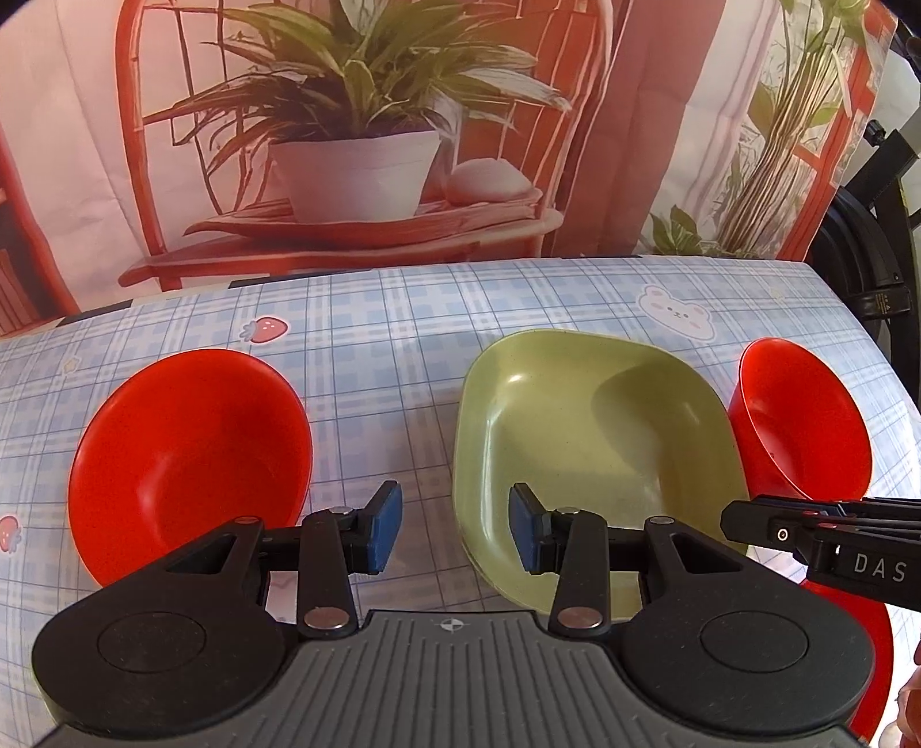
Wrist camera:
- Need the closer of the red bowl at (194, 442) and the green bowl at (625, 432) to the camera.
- the red bowl
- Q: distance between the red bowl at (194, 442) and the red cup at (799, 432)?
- 0.365 meters
